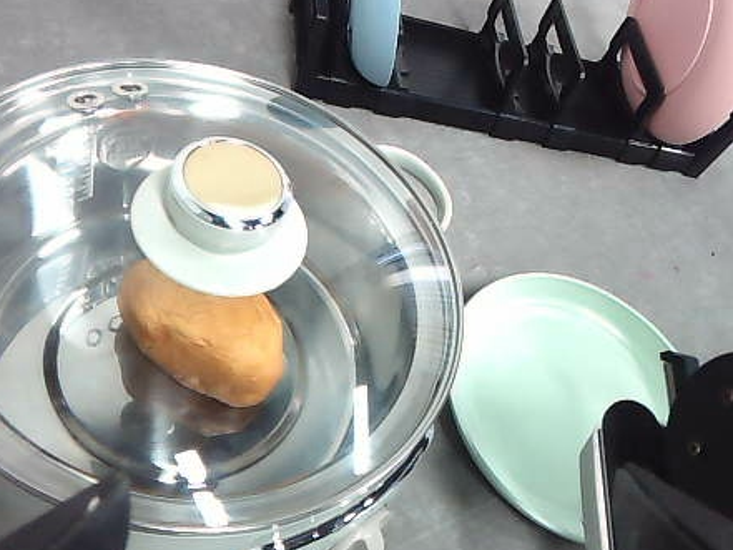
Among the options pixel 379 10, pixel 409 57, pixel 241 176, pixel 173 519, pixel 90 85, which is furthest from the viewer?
pixel 409 57

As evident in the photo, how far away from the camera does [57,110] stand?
35.9 centimetres

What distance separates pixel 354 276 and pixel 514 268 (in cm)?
20.7

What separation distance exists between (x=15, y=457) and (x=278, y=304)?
20.6cm

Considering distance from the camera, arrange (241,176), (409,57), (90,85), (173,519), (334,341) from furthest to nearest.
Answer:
1. (409,57)
2. (334,341)
3. (90,85)
4. (241,176)
5. (173,519)

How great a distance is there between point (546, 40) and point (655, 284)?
0.261m

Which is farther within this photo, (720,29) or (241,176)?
(720,29)

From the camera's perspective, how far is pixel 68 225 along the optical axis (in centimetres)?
39.7

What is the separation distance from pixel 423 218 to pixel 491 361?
174 millimetres

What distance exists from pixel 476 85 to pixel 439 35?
0.063 m

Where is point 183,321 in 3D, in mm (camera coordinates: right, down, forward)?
(-86, 22, 359)

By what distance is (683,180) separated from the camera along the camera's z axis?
0.744 metres

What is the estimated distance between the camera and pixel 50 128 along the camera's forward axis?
1.177 feet

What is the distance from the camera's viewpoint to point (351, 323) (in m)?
0.450

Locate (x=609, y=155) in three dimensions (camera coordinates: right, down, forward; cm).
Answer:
(23.2, -11.4, 72.2)

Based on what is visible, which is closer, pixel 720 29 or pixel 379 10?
pixel 379 10

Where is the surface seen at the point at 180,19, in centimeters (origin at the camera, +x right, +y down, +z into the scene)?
(-15.5, -21.3, 64.5)

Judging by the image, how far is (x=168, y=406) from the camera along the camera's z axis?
1.329 ft

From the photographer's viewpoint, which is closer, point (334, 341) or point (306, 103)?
point (306, 103)

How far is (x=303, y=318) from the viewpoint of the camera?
45.4 centimetres

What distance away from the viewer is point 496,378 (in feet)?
1.746

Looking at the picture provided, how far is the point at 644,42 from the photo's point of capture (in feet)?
2.316

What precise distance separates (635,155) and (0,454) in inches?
24.58
